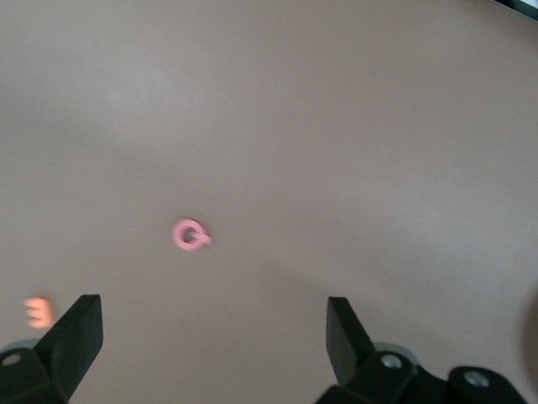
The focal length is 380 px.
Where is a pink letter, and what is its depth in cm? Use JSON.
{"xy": [191, 236], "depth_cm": 41.4}
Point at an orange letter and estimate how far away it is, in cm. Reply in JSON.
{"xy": [38, 311], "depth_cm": 42.5}
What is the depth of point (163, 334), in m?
0.422
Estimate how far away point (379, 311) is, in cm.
40.4
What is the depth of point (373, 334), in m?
0.405
